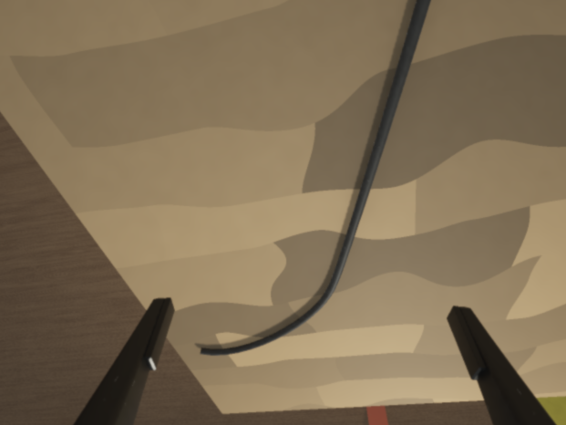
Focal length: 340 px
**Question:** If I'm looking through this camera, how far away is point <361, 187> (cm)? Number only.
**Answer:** 21.4

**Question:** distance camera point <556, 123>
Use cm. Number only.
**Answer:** 18.8

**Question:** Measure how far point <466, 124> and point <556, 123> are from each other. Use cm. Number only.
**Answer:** 4.9

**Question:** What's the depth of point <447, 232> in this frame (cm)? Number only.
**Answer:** 23.9

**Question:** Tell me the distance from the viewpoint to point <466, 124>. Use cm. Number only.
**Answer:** 19.0

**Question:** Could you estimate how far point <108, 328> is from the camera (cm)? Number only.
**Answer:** 148.5

